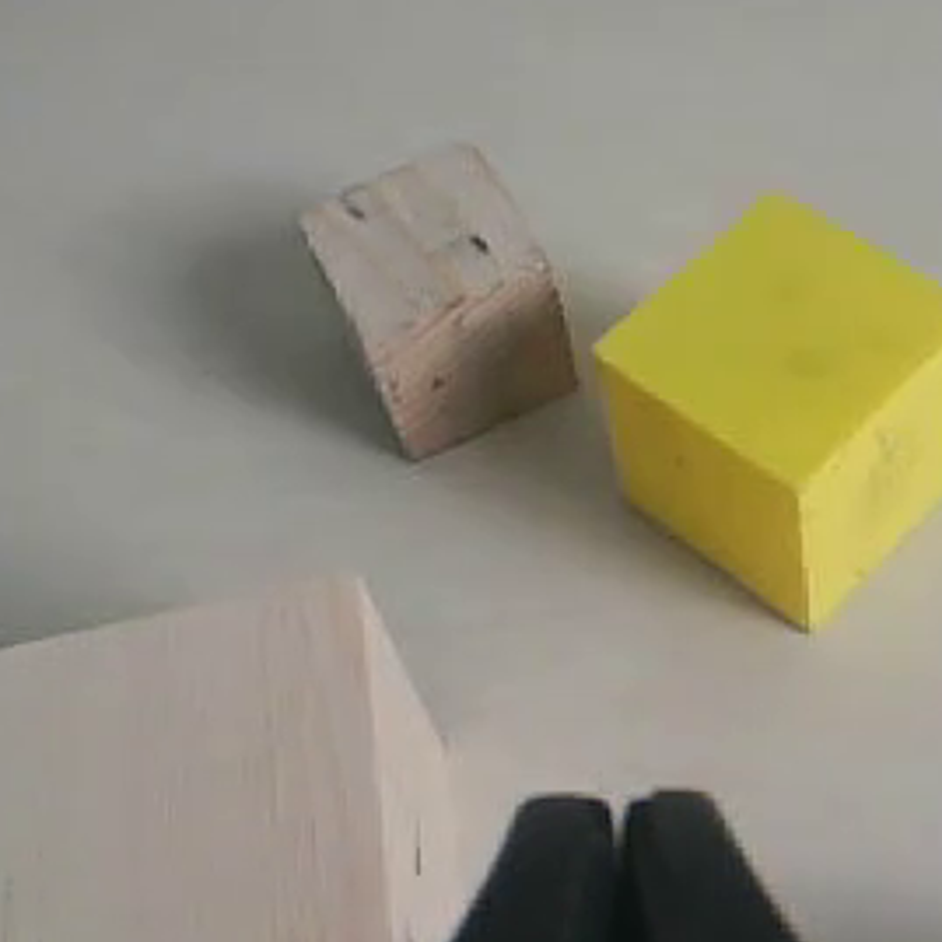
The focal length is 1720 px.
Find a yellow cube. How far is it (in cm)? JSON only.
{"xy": [793, 386], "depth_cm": 36.1}
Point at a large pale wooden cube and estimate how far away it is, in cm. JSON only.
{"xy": [201, 898], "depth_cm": 29.3}
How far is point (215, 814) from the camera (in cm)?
30.2
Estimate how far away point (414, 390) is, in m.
0.420
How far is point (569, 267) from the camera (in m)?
0.473
